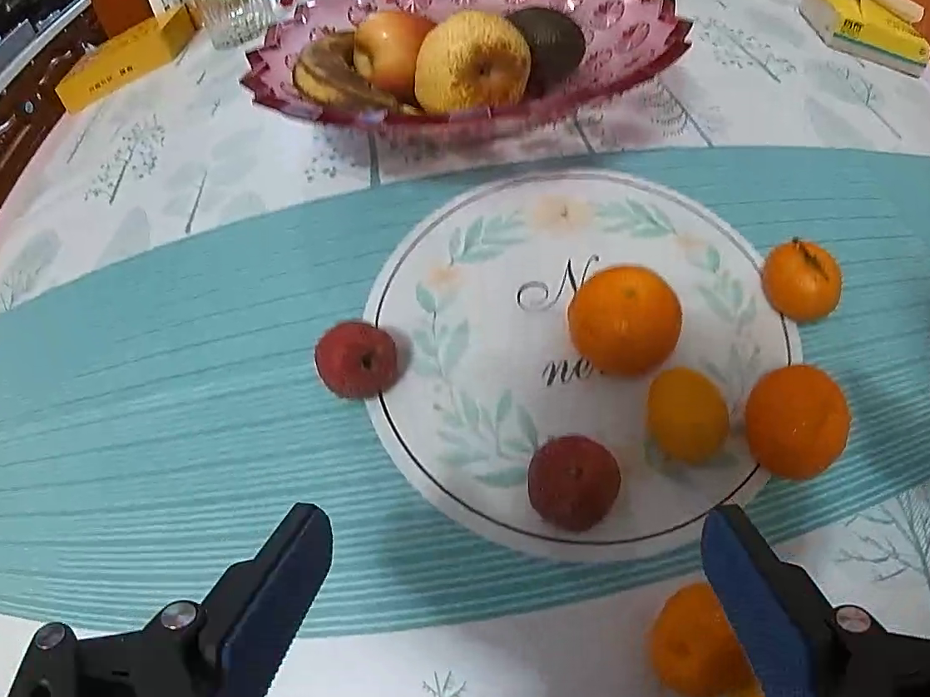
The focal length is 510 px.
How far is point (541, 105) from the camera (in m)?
0.20
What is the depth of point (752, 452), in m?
0.18
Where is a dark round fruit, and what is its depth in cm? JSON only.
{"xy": [571, 476], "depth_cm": 16.6}
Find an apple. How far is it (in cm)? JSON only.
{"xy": [390, 37], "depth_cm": 24.8}
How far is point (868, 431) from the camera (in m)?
0.19
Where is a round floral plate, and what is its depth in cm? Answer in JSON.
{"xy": [478, 288], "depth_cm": 23.5}
